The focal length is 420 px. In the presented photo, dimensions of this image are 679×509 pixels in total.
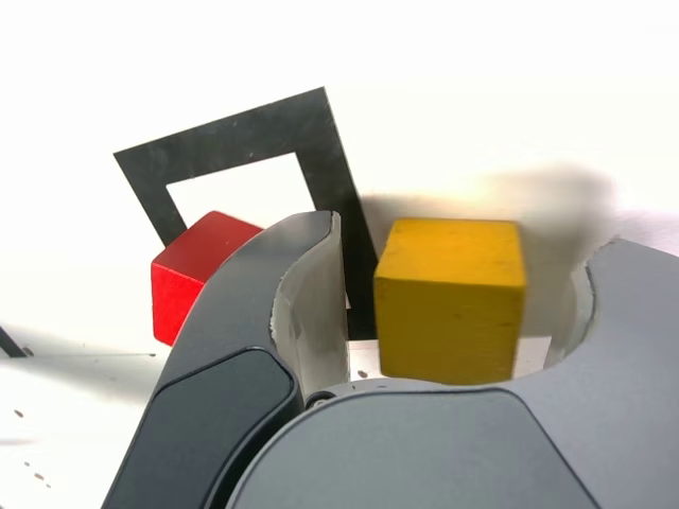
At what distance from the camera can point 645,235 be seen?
0.419 ft

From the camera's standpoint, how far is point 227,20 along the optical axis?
0.130 m

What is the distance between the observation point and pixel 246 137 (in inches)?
5.86

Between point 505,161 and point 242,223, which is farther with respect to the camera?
point 242,223

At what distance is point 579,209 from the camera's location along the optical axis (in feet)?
0.424

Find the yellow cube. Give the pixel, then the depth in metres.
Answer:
[452,299], 0.112 metres

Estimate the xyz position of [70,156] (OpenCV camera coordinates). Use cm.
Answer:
(-11.5, -4.3, 17.7)

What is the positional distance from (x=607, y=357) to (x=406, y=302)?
5.8 centimetres

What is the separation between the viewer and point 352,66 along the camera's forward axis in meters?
0.126

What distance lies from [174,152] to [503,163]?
0.120 m

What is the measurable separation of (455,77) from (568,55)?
29 mm

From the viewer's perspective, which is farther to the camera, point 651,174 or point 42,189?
point 42,189

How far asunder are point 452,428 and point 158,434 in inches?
1.74

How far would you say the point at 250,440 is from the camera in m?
0.061

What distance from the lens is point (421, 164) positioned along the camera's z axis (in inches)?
5.36

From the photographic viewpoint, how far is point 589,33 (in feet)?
0.347

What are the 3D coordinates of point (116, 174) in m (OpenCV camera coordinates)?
(-0.094, -0.034, 0.175)

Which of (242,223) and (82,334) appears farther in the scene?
(82,334)
